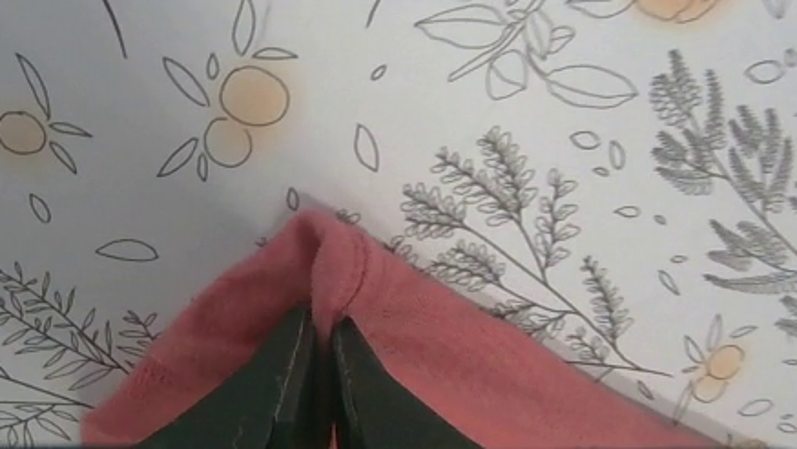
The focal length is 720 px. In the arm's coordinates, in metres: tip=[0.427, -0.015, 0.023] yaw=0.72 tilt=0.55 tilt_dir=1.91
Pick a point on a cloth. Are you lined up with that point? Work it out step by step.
Cloth: at (475, 369)
Where the gripper would land: (318, 330)
Gap right in the image: about 0.037 m
Gap up in the image: about -0.014 m
Image right, in the arm's axes = (cos(yaw), sin(yaw)) = (cos(0.72), sin(0.72)) = (0.752, 0.659)
Image up, in the arm's axes = (-sin(yaw), cos(yaw)) = (-0.659, 0.752)
Move = gap right * image right + gap up * image up = 0.037 * (0.752, 0.659) + (-0.014) * (-0.659, 0.752) = (0.037, 0.014) m
Target = tip + move = (0.427, -0.015) + (0.037, 0.014) = (0.464, -0.001) m
Distance to move = sqrt(0.037^2 + 0.014^2) = 0.040 m
Lined up (within 0.02 m)? 0.040 >= 0.02, so no
